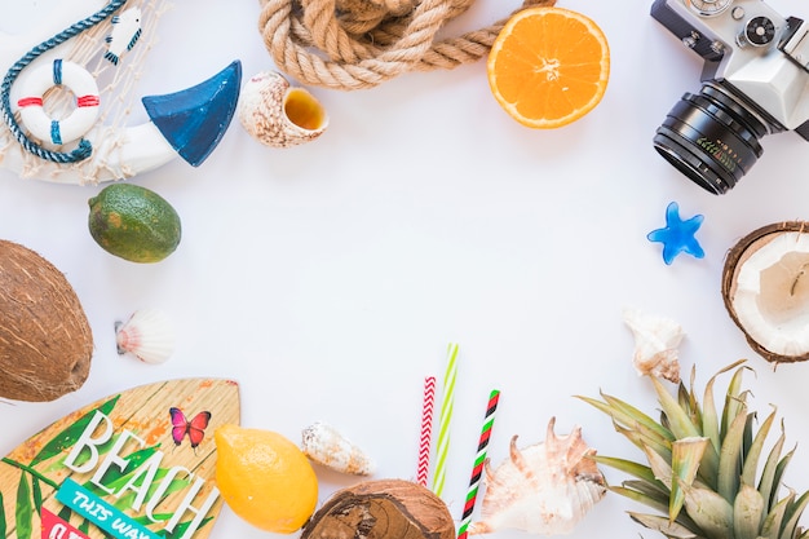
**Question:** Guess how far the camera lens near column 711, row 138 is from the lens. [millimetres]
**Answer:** ~764 mm

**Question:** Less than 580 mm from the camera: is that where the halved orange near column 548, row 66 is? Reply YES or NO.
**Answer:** NO

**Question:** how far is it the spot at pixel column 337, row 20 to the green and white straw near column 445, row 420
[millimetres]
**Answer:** ~260 mm

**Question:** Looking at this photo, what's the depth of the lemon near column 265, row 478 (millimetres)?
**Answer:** ~776 mm

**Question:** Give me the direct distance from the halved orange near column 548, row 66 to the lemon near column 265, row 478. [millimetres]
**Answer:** ~301 mm

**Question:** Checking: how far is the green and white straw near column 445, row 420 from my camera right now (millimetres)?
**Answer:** ~826 mm

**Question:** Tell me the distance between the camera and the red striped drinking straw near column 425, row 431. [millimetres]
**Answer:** ~826 mm

